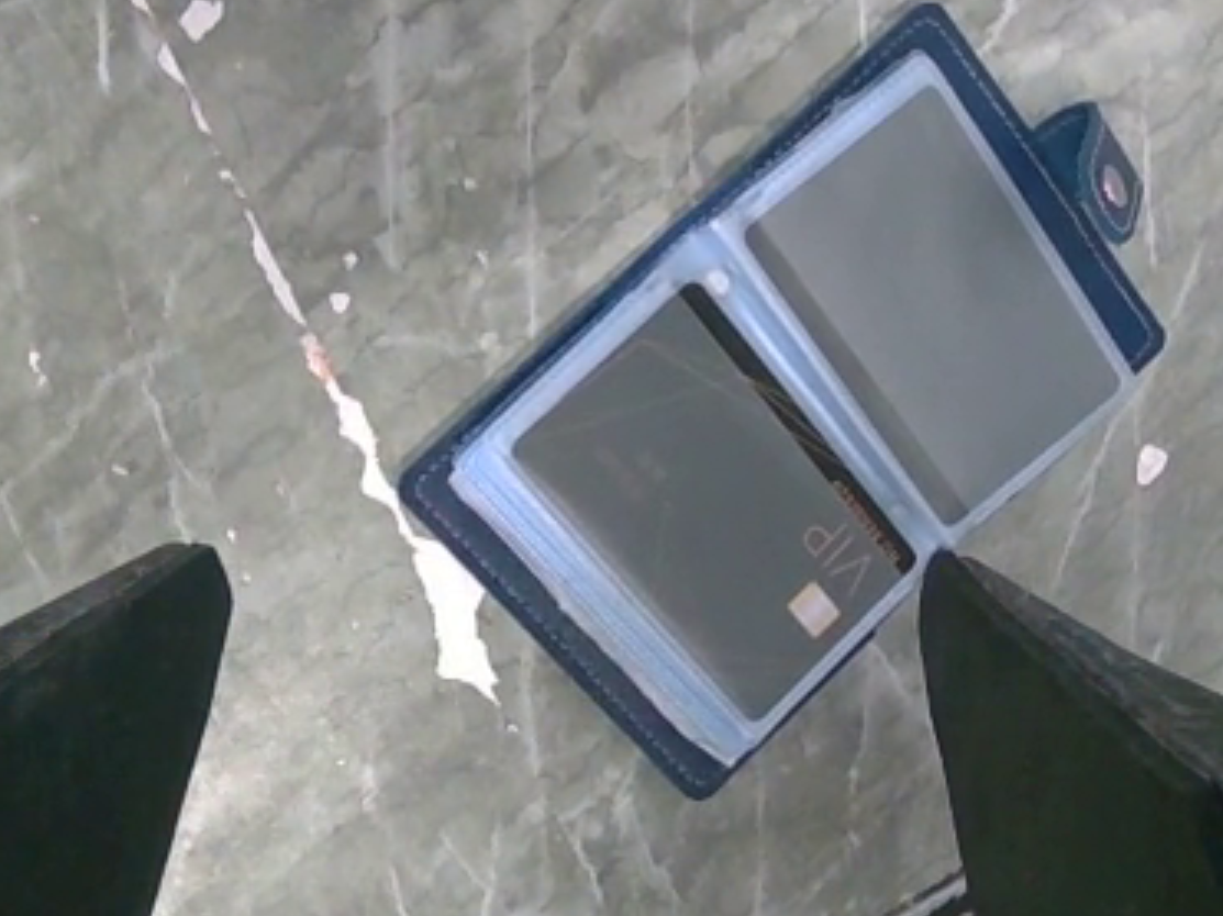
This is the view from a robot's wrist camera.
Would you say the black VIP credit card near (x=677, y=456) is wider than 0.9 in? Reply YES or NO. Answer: YES
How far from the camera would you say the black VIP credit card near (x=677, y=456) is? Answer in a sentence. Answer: Seen from the camera, the black VIP credit card near (x=677, y=456) lies at a depth of 27.6 cm.
